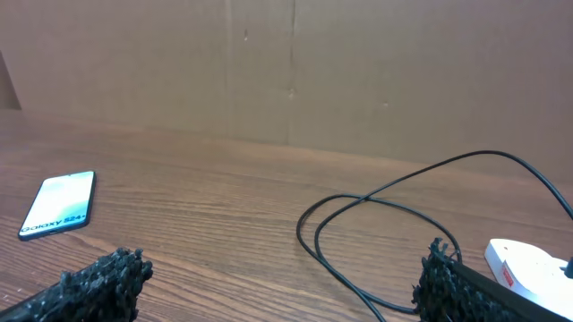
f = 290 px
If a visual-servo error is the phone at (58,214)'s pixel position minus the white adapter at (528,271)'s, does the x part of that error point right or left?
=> left
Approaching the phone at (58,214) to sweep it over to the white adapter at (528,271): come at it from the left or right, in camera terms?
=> left
